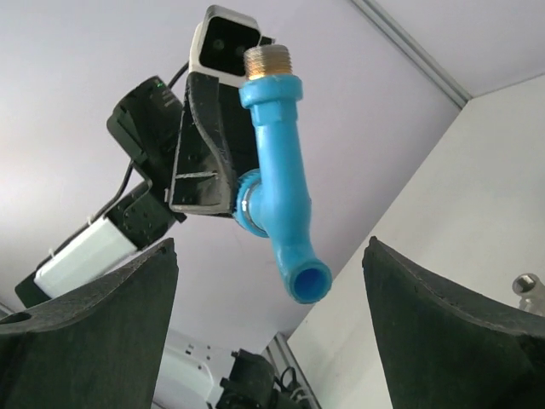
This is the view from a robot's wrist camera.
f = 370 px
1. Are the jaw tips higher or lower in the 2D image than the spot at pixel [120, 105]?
lower
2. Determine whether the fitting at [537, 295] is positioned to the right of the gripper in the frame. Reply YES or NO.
YES
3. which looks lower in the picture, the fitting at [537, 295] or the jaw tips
the fitting at [537, 295]
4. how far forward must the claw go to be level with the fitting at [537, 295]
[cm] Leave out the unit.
7.0
